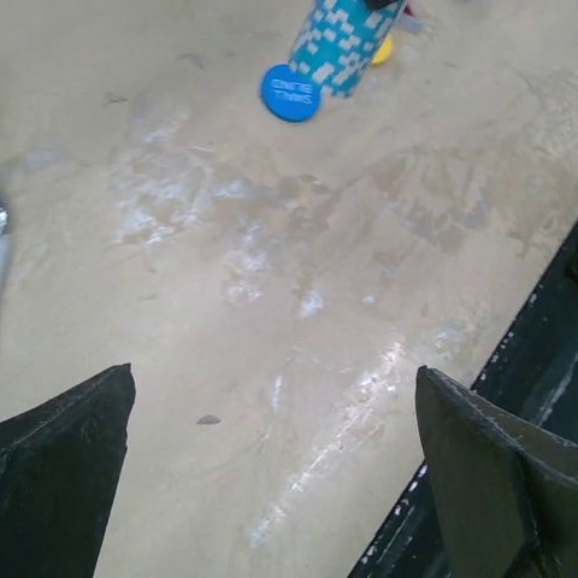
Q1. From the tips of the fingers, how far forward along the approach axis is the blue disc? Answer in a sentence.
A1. Along where the gripper points, the separation between its tips and the blue disc is 31.3 centimetres.

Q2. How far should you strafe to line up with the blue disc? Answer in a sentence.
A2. The side-to-side move that centers the gripper on the blue disc is 0.1 centimetres right.

